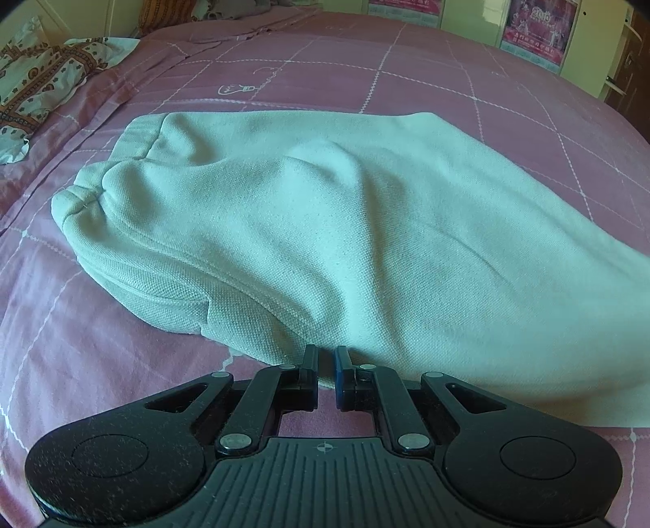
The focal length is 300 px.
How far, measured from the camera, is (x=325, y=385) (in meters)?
0.144

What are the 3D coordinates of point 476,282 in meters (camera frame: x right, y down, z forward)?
(0.102, 0.001, 0.184)

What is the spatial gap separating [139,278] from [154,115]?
0.186 m

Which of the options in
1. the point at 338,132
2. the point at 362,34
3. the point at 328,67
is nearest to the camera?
the point at 338,132

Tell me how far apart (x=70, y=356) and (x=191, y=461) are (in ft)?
0.541

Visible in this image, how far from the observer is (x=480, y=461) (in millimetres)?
49

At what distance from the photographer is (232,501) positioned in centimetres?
4.2

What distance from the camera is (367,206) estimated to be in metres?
0.193

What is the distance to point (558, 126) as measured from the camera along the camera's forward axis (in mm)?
353

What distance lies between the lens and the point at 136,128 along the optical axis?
8.72 inches

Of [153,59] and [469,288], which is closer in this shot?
[469,288]

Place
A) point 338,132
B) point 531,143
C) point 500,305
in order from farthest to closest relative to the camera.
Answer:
point 531,143 > point 338,132 > point 500,305

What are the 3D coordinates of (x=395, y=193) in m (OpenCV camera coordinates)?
(0.055, -0.067, 0.223)

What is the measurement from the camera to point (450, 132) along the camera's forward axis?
0.824 ft

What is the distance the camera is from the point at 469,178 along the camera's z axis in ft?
0.775

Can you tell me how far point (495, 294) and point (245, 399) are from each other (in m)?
0.172

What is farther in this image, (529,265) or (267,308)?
(529,265)

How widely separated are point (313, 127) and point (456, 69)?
1.321ft

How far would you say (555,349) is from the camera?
0.157 metres

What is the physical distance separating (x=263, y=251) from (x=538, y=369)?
0.625 ft

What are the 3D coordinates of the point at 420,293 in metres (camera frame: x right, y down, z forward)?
(0.058, 0.007, 0.175)

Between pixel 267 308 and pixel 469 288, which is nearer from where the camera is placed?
pixel 267 308

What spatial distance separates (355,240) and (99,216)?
0.186m
